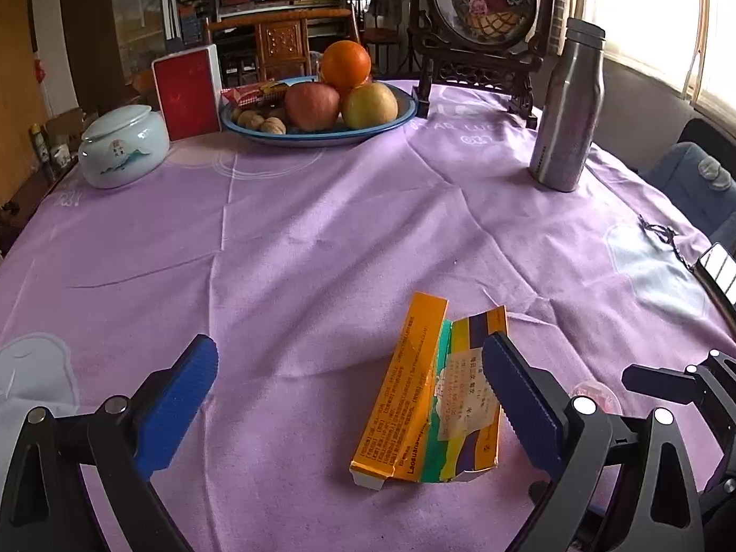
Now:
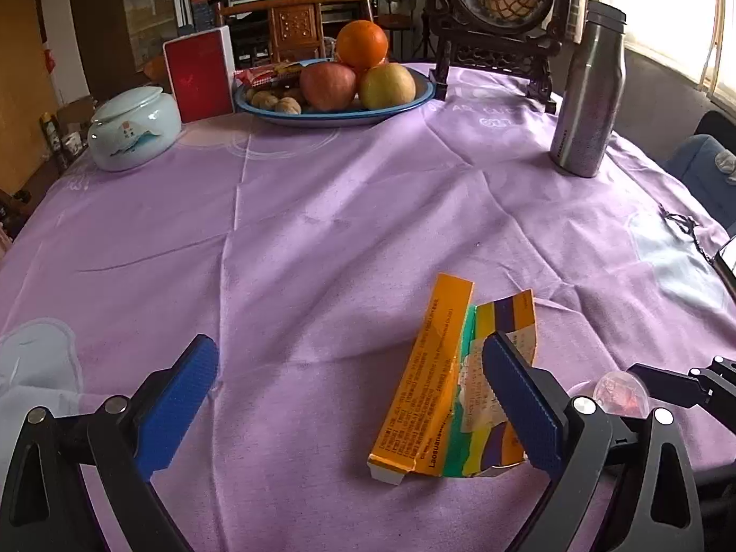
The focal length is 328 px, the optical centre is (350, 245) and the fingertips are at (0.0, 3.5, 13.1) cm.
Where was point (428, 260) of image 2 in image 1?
[408, 278]
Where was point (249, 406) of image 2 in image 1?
[239, 417]
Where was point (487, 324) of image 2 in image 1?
[463, 339]
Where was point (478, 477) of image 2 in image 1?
[454, 482]
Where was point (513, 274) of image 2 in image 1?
[489, 290]
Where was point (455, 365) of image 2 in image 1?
[430, 378]
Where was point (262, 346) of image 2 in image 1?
[250, 361]
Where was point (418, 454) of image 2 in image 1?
[396, 461]
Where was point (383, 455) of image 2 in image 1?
[364, 462]
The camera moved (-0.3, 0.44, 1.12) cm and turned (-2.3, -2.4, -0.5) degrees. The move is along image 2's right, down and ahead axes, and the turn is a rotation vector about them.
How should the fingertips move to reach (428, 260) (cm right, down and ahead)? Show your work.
Match in image 1: (408, 278)
Lens distortion: small
With the camera's turn undone = (408, 278) rotated by (2.3, 2.4, 0.5) degrees = (422, 266)
Parallax in x = 422 - 428 = -6 px, too small to triangulate
Depth ≈ 21.7 cm
Right of the camera = (x - centre x) * depth / focal length = (428 - 350) * 21.7 / 328 = 5.2 cm
Down from the camera = (y - centre y) * depth / focal length = (260 - 245) * 21.7 / 328 = 1.0 cm
Offset = (right, down, depth) - fingertips = (5.2, 1.0, 21.7) - (0.0, 3.5, 13.1) = (5.2, -2.5, 8.6) cm
Between the fingers? no
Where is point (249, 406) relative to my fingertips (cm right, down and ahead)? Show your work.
Match in image 1: (239, 417)
Lens distortion: too large to triangulate
Depth ≈ 14.4 cm
Right of the camera ≈ -5.0 cm
Down from the camera ≈ 8.0 cm
Offset = (right, down, depth) - fingertips = (-5.0, 8.0, 14.4) - (0.0, 3.5, 13.1) = (-5.0, 4.5, 1.3) cm
Between the fingers? no
